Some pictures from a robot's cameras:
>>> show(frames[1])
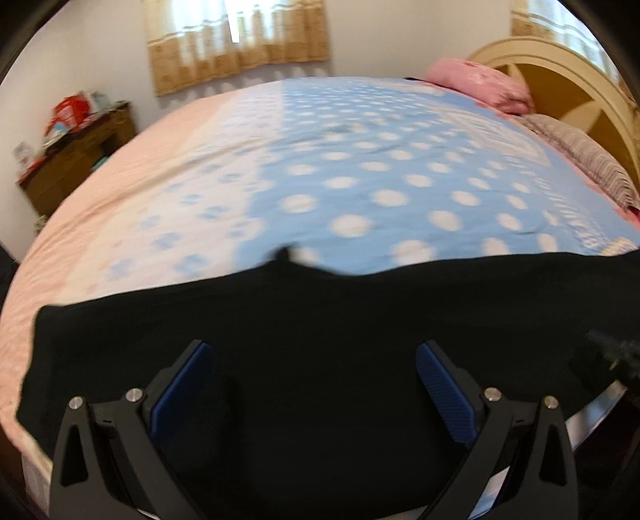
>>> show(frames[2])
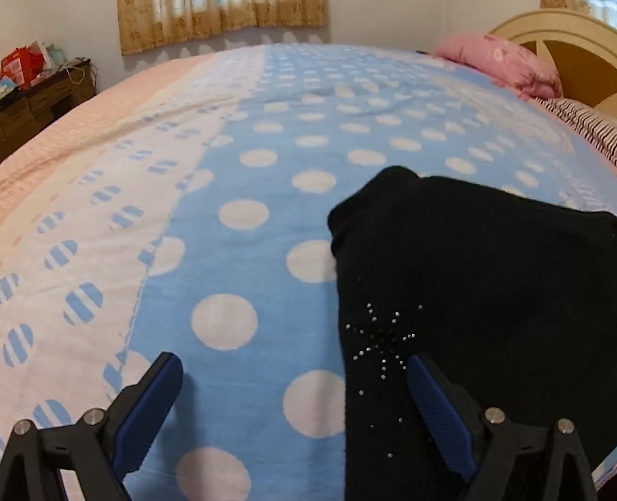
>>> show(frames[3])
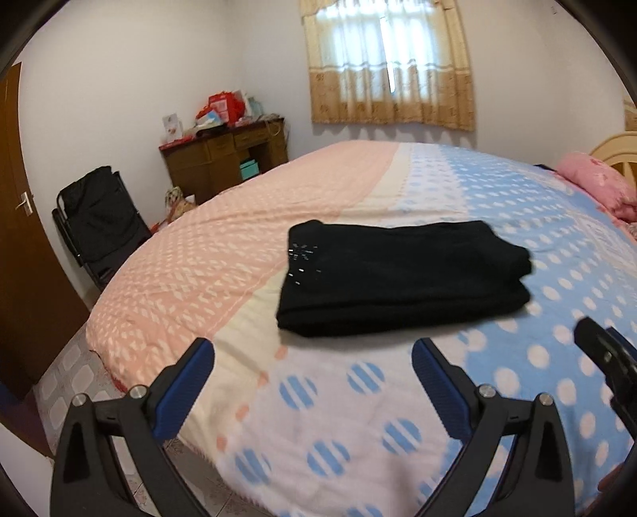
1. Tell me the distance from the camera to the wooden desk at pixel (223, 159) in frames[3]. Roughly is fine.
approximately 163 cm
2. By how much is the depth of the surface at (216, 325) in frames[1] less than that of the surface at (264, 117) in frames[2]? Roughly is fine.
16 cm
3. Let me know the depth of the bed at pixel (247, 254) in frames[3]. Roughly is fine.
approximately 32 cm
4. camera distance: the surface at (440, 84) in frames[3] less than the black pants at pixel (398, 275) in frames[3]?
no
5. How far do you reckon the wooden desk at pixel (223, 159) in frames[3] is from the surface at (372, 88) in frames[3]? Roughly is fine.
approximately 143 cm
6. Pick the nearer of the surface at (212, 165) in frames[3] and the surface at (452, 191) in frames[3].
the surface at (452, 191) in frames[3]
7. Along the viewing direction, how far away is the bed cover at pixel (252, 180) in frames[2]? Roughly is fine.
approximately 20 cm
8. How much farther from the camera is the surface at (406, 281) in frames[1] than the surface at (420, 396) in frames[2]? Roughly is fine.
6 cm
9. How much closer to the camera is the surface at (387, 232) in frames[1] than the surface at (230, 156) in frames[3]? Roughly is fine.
148 cm
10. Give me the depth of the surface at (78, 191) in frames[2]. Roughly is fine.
approximately 21 cm
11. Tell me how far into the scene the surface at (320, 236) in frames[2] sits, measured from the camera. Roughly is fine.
approximately 16 cm
